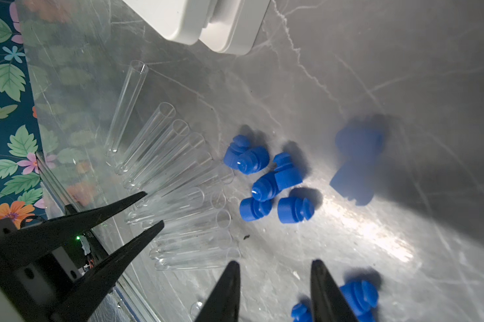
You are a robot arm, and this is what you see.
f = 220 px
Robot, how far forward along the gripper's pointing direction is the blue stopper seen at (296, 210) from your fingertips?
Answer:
About 41 millimeters
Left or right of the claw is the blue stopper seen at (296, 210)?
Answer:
Right
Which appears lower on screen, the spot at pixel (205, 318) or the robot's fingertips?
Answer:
The spot at pixel (205, 318)
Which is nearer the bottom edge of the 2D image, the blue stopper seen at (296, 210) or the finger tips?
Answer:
The finger tips
